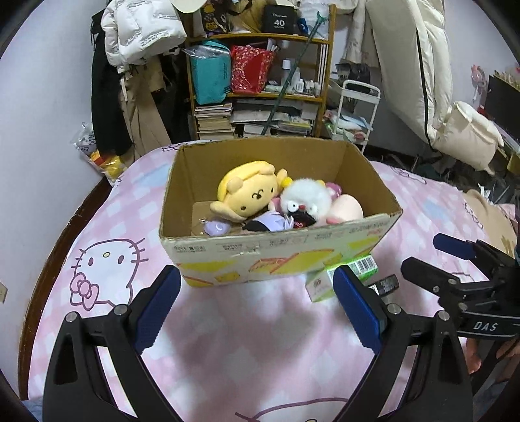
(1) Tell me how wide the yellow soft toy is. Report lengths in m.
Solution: 0.064 meters
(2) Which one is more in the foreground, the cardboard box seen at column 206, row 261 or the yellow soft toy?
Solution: The cardboard box
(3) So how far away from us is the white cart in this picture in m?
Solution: 0.674 meters
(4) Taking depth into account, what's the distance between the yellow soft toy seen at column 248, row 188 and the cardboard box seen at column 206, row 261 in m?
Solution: 0.104 meters
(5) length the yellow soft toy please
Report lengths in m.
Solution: 0.092 meters
